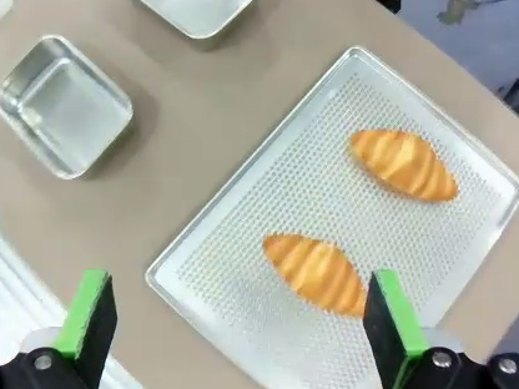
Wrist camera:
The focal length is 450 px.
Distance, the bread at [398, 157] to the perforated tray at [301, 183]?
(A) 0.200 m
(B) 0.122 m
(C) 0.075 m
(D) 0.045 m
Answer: B
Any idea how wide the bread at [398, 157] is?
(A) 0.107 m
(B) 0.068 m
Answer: B
